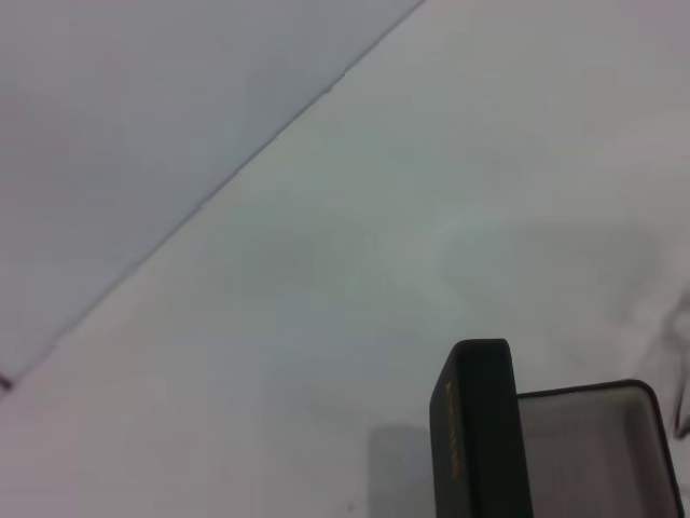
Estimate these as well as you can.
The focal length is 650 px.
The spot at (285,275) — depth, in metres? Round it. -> 0.35 m
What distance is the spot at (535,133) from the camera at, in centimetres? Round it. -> 38 cm
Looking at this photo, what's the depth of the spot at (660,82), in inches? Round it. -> 15 in
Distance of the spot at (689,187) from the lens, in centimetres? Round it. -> 34 cm
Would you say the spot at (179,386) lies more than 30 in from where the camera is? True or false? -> false
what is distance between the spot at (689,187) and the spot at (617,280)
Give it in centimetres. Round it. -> 7 cm
